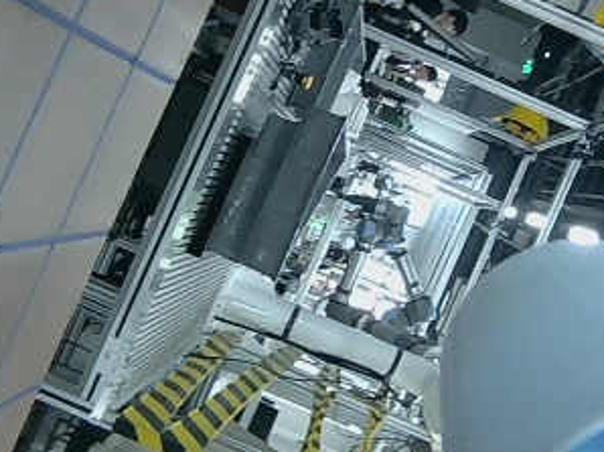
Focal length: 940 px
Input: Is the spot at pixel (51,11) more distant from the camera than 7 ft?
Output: Nope
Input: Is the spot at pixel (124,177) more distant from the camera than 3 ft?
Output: Yep
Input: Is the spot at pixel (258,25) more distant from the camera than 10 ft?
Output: Nope
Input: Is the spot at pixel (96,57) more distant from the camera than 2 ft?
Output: Yep
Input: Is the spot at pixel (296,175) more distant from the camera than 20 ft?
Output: Nope
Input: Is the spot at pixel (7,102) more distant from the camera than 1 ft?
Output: Yep
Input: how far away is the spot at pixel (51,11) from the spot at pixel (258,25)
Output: About 3.4 ft
